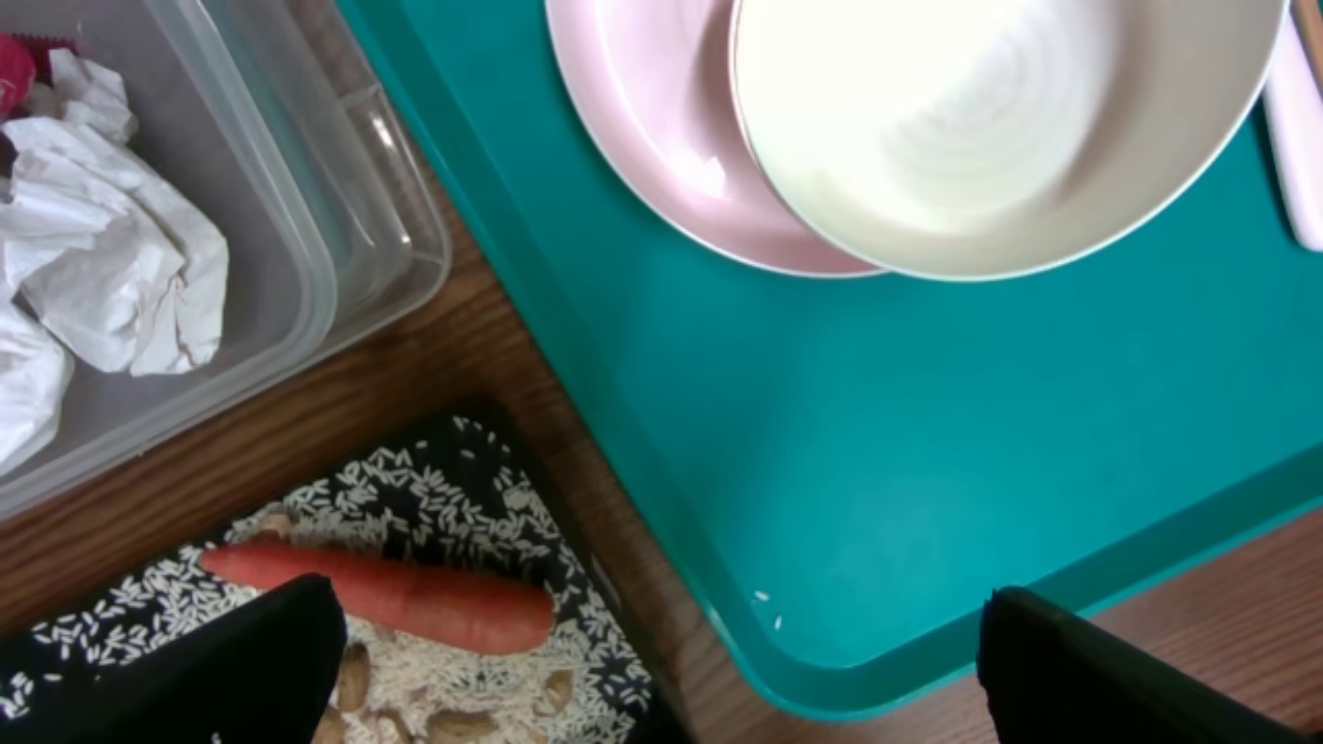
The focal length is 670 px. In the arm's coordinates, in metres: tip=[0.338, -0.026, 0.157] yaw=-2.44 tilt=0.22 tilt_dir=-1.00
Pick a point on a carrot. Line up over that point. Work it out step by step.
Carrot: at (480, 612)
Spot straight below the gripper: (649, 362)
Error right in the picture ~ -0.063 m
Error up in the picture ~ -0.088 m
Picture right, in the arm's axes = (cos(yaw), sin(yaw)) = (cos(-2.44), sin(-2.44)) = (-0.764, -0.645)
Picture up, in the arm's axes = (-sin(yaw), cos(yaw)) = (0.645, -0.764)
Move = error right * picture right + error up * picture up = -0.063 * (-0.764, -0.645) + (-0.088) * (0.645, -0.764) = (-0.009, 0.108) m
Target = tip + move = (0.338, -0.026) + (-0.009, 0.108) = (0.329, 0.082) m
Length of the move = sqrt((-0.009)**2 + 0.108**2) = 0.108 m
Lined up before moving (within 0.02 m)? 0.108 >= 0.02, so no
